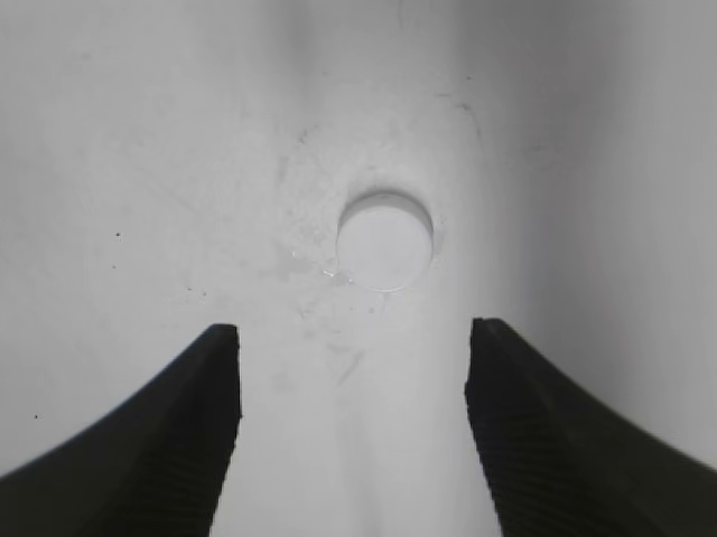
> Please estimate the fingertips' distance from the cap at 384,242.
104 mm
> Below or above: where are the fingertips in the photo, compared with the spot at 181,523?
above
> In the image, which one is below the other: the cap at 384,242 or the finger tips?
the finger tips
